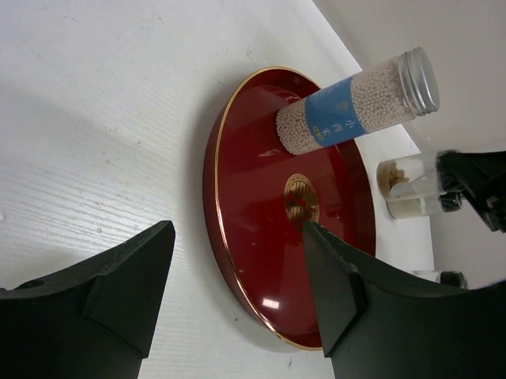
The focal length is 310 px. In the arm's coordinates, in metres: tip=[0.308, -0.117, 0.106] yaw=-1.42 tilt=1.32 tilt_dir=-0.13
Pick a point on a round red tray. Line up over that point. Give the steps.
Round red tray: pixel (262, 189)
Going straight down, the gripper lands at: (139, 247)
Error right in the picture ≈ 0.121 m
Error up in the picture ≈ 0.068 m
Picture right, in the arm's axes = (cos(yaw), sin(yaw)) = (cos(-1.42), sin(-1.42)) = (0.150, -0.989)
Picture up, in the arm's axes = (-sin(yaw), cos(yaw)) = (0.989, 0.150)
Move = error right × picture right + error up × picture up = 0.121 × (0.150, -0.989) + 0.068 × (0.989, 0.150) = (0.085, -0.109) m
Target = tip + move = (0.308, -0.117) + (0.085, -0.109) = (0.393, -0.226) m
Distance to move = √(0.085² + (-0.109)²) = 0.138 m
Lined up before moving (within 0.02 m)? 0.138 ≥ 0.02, so no
